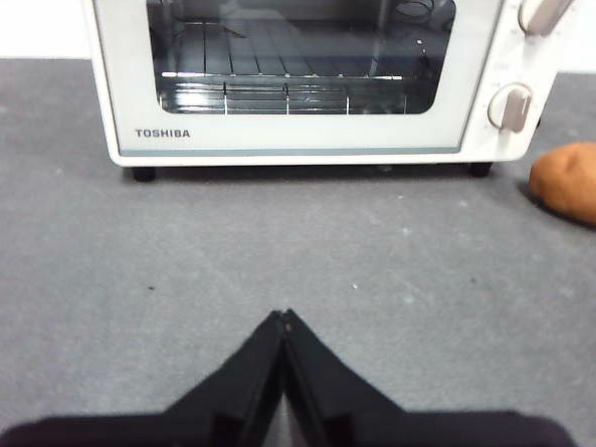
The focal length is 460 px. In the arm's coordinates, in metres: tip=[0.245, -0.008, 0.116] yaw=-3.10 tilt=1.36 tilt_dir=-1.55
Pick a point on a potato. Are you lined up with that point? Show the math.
Potato: at (568, 182)
Going straight down, the gripper lands: below the picture
Gap right in the picture ≈ 0.235 m
Gap up in the picture ≈ 0.245 m
Picture right, in the arm's axes = (cos(yaw), sin(yaw)) = (cos(-3.10), sin(-3.10)) = (-0.999, -0.042)
Picture up, in the arm's axes = (-sin(yaw), cos(yaw)) = (0.042, -0.999)
Move = gap right × picture right + gap up × picture up = 0.235 × (-0.999, -0.042) + 0.245 × (0.042, -0.999) = (-0.224, -0.255) m
Goal = tip + move = (0.245, -0.008) + (-0.224, -0.255) = (0.021, -0.263) m
Distance to move = √((-0.224)² + (-0.255)²) = 0.339 m
Lined up (within 0.02 m)? 0.339 ≥ 0.02, so no
